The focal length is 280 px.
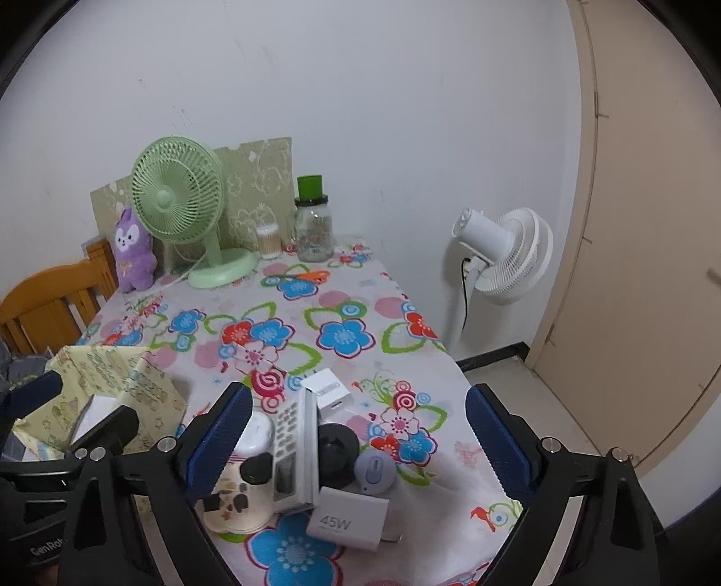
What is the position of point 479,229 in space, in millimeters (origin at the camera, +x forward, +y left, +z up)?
(626, -302, 197)

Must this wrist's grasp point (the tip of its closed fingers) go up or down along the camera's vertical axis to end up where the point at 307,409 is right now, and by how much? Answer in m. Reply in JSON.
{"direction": "down", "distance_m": 0.058}

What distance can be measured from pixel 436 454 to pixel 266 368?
228mm

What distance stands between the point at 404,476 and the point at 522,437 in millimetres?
187

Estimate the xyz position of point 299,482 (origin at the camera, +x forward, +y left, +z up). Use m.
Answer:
(0.182, 0.045, -0.134)

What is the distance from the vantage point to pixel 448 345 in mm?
1088

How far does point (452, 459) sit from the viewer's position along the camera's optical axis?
22.8 cm

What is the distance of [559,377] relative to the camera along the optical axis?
1.031 meters

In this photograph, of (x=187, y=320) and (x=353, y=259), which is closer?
(x=187, y=320)

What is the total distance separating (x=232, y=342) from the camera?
0.372 metres

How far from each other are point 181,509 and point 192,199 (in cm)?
48.6

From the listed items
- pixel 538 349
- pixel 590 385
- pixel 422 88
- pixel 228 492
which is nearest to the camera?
pixel 228 492

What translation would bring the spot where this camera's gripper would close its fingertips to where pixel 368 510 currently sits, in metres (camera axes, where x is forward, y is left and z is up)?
(0.043, -0.007, -0.118)

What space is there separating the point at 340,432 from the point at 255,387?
4.88 inches

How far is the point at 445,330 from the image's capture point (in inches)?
40.55

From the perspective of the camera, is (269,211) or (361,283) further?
(269,211)

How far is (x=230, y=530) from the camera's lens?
0.161 meters

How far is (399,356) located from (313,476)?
0.198m

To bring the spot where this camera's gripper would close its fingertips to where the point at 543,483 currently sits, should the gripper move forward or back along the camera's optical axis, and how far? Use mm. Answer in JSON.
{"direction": "back", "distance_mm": 80}

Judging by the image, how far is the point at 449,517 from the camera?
0.584 ft

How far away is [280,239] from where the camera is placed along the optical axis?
2.084 feet

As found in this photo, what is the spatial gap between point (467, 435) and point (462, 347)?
945mm

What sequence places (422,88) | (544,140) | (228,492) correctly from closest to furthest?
1. (228,492)
2. (422,88)
3. (544,140)

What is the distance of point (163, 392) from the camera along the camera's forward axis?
0.234 m

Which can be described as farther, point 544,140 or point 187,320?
point 544,140

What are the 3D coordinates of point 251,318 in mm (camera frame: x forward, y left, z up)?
(432, 174, -15)

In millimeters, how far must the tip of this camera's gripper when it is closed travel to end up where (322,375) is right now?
176
